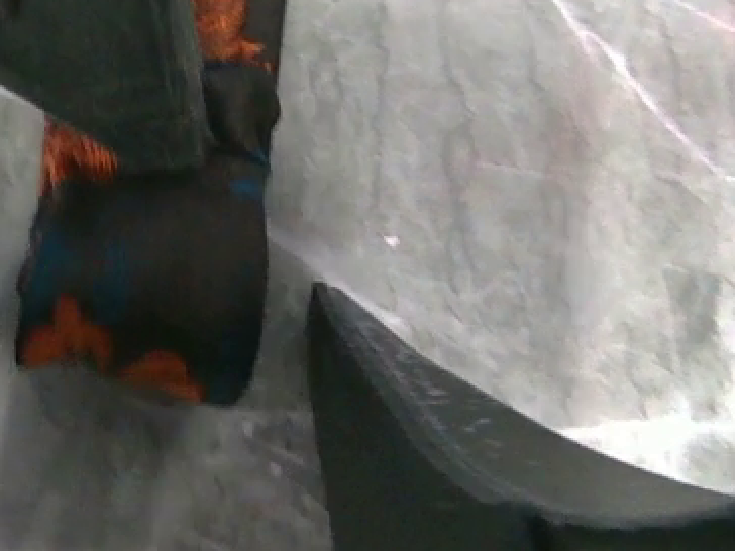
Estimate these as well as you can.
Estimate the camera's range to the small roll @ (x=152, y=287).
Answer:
roughly 5.2 in
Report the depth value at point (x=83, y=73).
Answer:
roughly 4.7 in
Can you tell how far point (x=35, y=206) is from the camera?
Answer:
roughly 6.0 in
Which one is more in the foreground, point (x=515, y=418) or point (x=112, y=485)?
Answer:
point (x=515, y=418)
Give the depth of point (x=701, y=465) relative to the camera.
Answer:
roughly 6.4 in
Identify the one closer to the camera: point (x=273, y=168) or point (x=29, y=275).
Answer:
point (x=29, y=275)
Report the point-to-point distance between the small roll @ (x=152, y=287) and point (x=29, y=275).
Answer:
roughly 0.9 in
